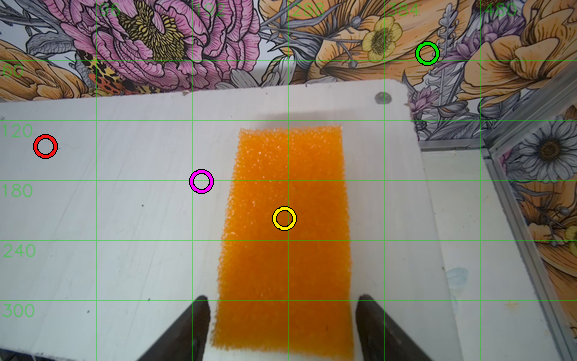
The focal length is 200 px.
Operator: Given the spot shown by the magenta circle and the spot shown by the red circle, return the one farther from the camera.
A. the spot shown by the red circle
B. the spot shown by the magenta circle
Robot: A. the spot shown by the red circle
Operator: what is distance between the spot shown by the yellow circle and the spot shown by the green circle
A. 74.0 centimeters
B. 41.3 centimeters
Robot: B. 41.3 centimeters
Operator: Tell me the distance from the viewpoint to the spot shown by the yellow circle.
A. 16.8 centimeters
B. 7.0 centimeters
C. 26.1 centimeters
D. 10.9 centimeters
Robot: D. 10.9 centimeters
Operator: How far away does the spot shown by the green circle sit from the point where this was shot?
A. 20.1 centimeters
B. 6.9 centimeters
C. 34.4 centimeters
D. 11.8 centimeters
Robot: C. 34.4 centimeters
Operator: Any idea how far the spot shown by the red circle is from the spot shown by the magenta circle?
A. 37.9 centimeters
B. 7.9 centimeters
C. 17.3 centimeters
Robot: C. 17.3 centimeters
